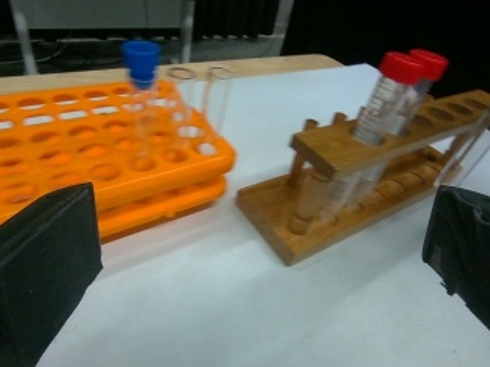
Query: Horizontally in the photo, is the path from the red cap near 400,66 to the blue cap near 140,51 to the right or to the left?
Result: Left.
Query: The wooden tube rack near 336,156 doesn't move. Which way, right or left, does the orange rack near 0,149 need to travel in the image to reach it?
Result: Right.
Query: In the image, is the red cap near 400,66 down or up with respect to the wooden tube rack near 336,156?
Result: Up.
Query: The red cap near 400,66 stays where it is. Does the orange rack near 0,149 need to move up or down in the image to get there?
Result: Up.
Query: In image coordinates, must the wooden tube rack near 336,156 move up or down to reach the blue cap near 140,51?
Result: Up.
